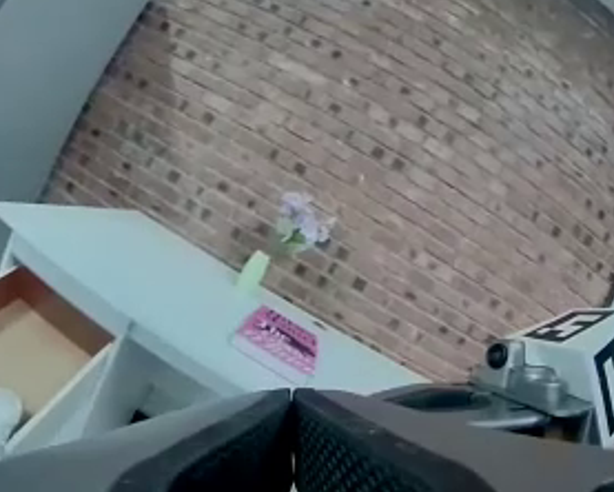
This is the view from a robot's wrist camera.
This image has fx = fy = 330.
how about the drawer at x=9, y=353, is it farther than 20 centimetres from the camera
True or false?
True.
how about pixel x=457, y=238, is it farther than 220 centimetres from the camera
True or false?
False.
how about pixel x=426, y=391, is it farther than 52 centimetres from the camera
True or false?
False.
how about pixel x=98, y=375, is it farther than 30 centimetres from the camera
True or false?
True.
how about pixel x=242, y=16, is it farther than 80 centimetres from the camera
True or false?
True.
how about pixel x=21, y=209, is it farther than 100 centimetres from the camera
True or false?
False.
